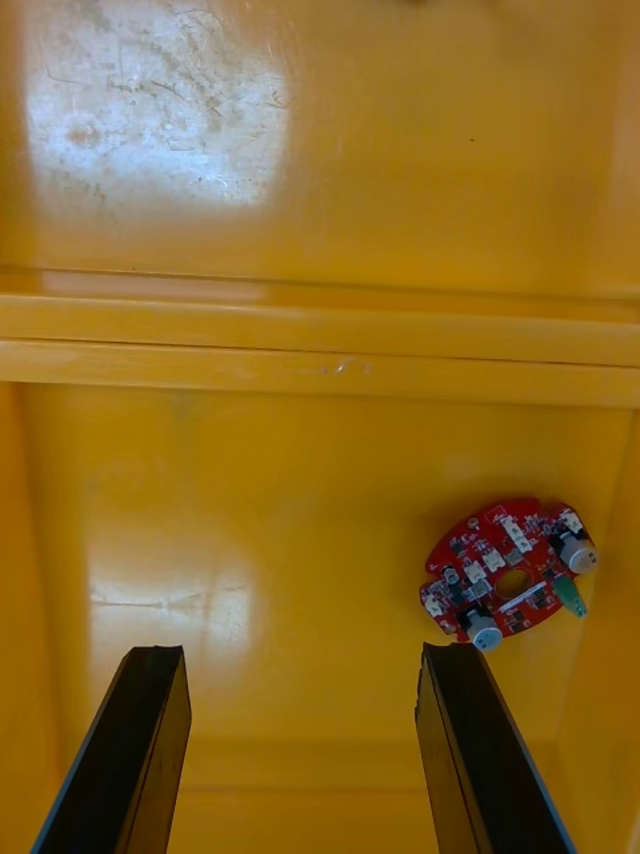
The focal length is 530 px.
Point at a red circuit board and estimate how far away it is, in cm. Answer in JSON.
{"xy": [480, 558], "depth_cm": 26.1}
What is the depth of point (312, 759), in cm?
31.5
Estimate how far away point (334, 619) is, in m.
0.287
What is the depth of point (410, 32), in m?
0.209
